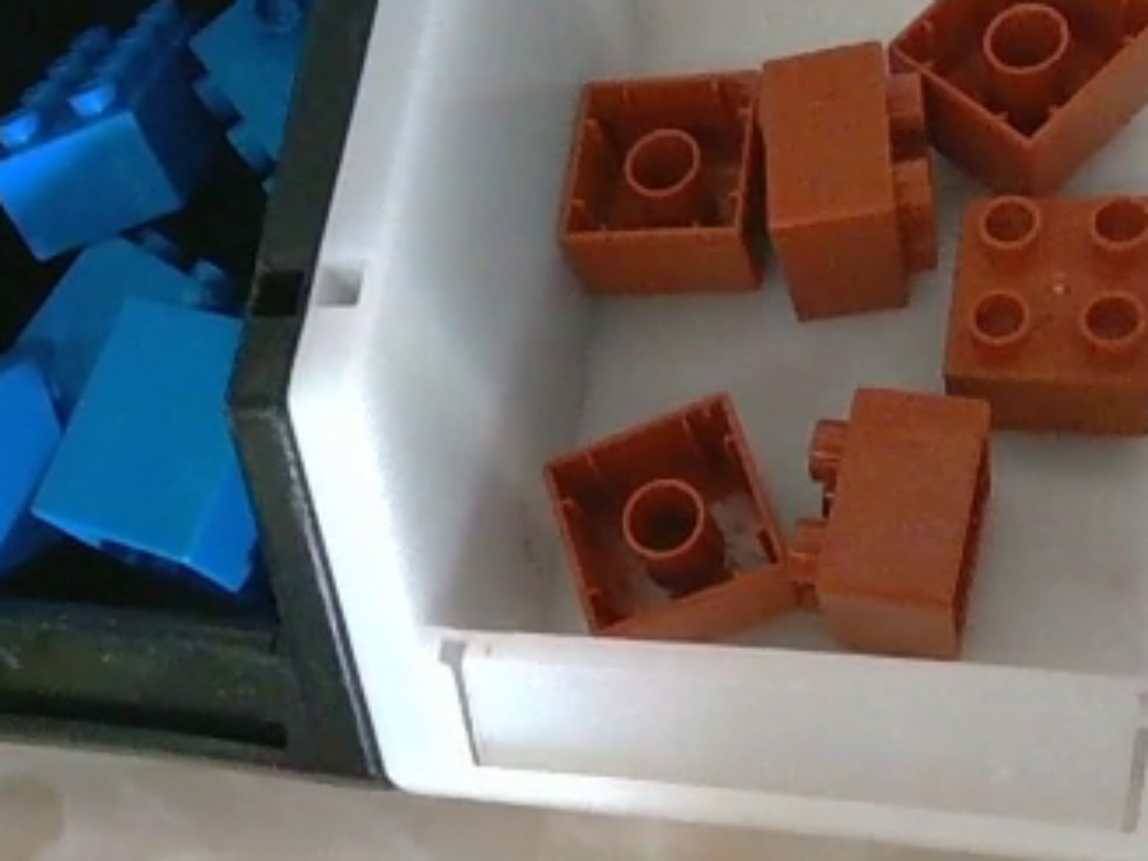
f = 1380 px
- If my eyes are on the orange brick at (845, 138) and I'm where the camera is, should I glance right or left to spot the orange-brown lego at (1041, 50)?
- right
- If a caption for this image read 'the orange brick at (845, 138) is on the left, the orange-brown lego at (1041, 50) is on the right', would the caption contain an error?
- no
